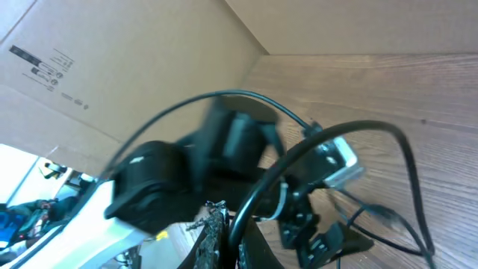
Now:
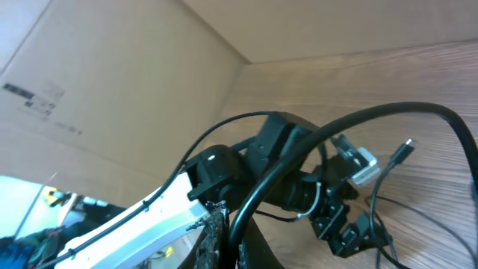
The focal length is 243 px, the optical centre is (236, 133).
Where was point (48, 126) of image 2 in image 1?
[53, 96]
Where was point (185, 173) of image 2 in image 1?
moved
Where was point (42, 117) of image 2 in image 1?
[48, 86]
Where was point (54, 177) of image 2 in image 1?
[56, 150]
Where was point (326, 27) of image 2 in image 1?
[360, 23]
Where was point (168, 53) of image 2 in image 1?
[185, 33]
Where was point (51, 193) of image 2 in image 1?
[46, 165]
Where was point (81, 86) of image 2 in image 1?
[91, 57]
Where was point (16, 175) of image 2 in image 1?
[16, 144]
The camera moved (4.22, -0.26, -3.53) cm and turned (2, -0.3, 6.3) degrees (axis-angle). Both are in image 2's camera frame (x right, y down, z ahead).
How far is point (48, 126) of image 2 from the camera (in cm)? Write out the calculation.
Same point in image 1: (53, 96)
Lens distortion: small
With the camera's turn undone = (53, 96) rotated by (-2, 0.3, -6.3) degrees = (53, 125)
Parallax in x = 53 - 48 = 5 px, too small to triangulate
Depth ~ 71.2 cm
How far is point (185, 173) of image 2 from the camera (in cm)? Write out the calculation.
Same point in image 1: it moved, so can't triangulate
Depth ~ 30.0 cm
